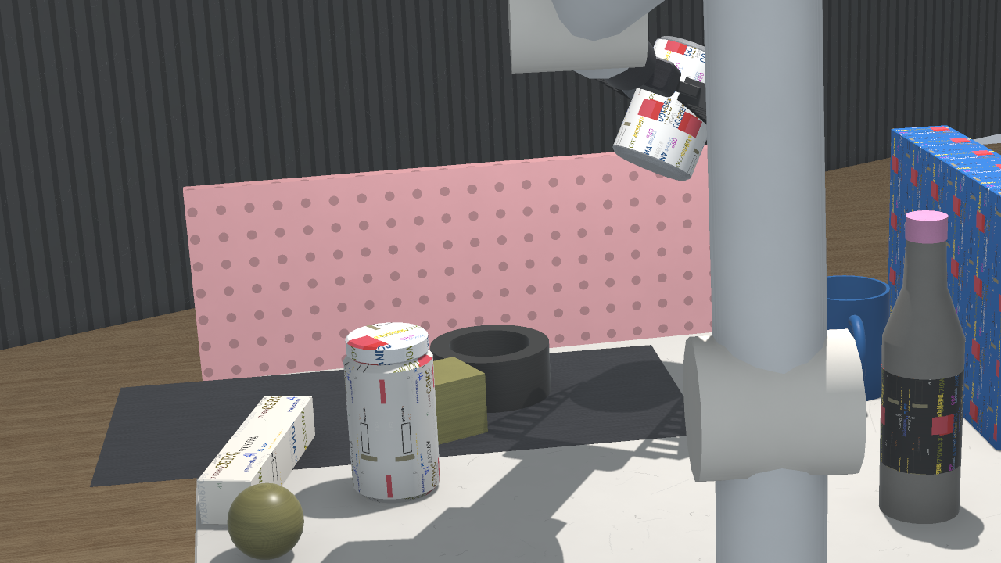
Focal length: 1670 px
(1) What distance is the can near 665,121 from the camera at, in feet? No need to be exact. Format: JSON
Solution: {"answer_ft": 5}
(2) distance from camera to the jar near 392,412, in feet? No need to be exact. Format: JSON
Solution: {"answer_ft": 4}
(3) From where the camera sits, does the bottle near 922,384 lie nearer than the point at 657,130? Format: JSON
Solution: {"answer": true}
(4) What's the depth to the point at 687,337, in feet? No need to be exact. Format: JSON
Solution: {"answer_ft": 6}
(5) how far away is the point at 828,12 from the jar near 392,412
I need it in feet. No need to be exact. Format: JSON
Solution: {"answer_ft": 16}
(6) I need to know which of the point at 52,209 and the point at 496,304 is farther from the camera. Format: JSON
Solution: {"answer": "point at 52,209"}
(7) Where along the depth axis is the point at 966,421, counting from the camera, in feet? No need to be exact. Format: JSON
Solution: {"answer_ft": 5}
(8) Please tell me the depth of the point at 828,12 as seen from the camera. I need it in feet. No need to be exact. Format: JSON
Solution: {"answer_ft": 19}
